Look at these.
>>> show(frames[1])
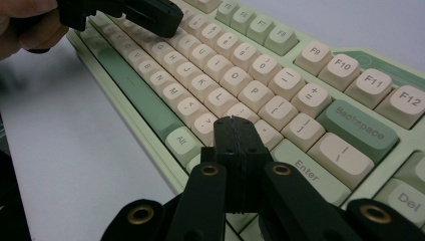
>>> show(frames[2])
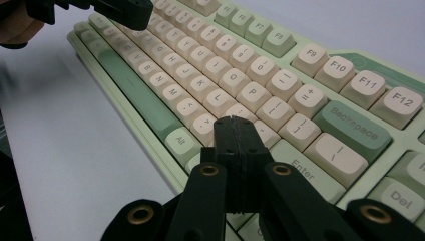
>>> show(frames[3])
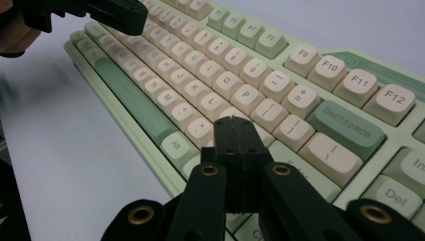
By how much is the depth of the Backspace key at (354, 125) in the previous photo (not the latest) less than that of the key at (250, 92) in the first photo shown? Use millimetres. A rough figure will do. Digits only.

24

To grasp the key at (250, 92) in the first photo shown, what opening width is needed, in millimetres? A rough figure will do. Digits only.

17

